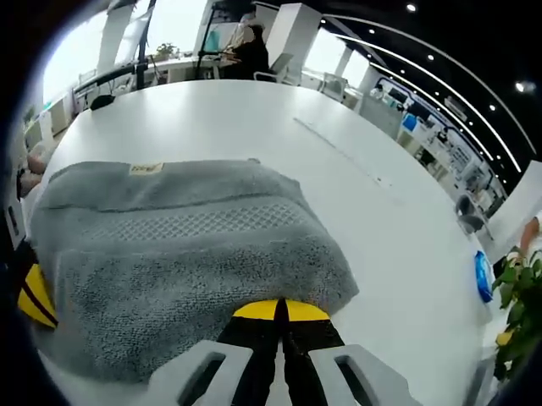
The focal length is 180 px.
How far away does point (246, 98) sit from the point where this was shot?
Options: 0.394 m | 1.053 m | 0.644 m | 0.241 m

0.394 m

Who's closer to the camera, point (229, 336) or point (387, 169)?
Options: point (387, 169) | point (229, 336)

point (229, 336)

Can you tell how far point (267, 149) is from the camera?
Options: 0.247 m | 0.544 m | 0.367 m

0.247 m

